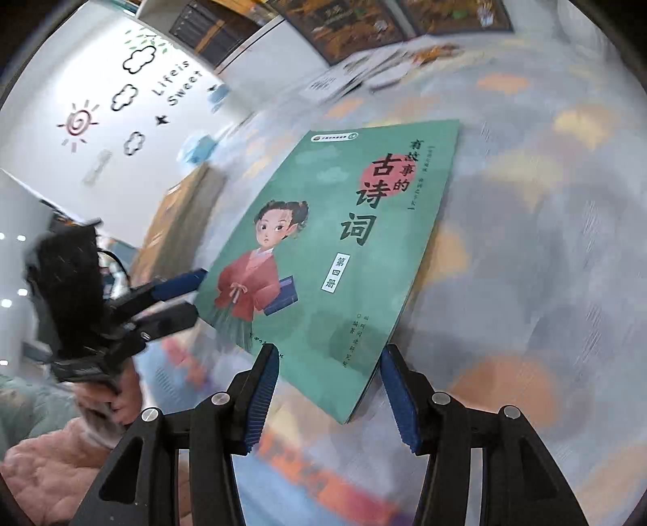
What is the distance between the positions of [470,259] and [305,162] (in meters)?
0.182

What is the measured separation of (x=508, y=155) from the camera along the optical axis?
11.7 cm

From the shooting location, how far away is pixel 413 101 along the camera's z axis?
0.622ft

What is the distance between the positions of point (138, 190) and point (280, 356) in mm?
1744

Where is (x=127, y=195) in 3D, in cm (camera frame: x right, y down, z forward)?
(-130.1, -59.7, 116.3)

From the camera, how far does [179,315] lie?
5.59 inches

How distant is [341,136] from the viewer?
219mm

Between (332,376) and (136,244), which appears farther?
(136,244)

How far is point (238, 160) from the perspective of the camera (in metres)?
0.391

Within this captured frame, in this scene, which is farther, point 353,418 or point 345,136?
point 345,136

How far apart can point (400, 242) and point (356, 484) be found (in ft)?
0.470

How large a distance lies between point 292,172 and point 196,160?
23.54 inches

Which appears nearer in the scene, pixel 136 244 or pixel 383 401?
pixel 383 401

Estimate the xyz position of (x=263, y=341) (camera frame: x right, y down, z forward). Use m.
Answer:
(-0.045, 0.039, 0.171)

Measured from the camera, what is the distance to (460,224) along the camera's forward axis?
127 mm

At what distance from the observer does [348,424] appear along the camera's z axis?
12.3cm

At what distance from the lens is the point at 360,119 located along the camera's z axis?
0.225 metres
